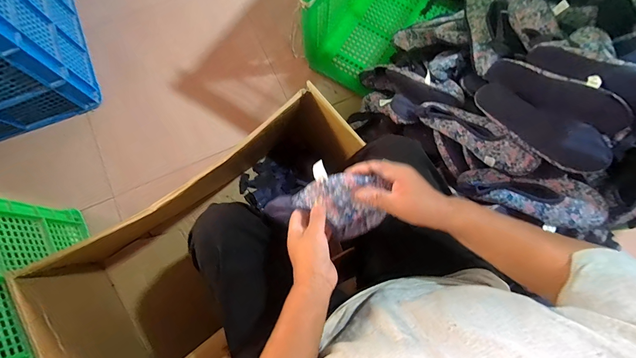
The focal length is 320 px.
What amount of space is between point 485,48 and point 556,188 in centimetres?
36.0

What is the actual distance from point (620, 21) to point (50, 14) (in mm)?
1533

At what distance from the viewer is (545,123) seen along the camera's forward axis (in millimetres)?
643

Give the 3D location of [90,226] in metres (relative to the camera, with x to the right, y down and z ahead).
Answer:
(-0.664, 0.138, 0.946)

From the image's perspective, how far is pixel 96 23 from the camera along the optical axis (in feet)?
3.490

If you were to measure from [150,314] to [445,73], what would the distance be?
1006 mm

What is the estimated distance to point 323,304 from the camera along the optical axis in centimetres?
41.7

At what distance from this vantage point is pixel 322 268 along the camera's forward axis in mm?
423

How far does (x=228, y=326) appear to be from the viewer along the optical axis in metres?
0.509

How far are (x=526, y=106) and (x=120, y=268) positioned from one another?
3.590 ft

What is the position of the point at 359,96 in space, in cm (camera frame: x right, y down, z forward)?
(13.4, -26.6, 104.1)

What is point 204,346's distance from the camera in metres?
0.637

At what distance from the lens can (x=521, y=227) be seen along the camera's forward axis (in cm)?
42.2

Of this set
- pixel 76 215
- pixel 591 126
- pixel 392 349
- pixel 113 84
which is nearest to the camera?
pixel 392 349

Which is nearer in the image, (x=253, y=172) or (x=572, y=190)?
(x=572, y=190)

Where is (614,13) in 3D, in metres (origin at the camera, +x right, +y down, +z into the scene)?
(0.714, -0.399, 0.783)

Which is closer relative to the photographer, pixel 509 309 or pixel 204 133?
pixel 509 309

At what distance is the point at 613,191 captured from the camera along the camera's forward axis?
2.267 ft

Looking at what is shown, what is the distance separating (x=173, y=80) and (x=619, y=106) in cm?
113.9

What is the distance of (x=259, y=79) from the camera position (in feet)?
3.471

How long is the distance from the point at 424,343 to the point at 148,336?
0.835 metres

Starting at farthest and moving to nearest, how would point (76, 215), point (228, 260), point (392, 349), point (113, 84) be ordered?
1. point (113, 84)
2. point (76, 215)
3. point (228, 260)
4. point (392, 349)
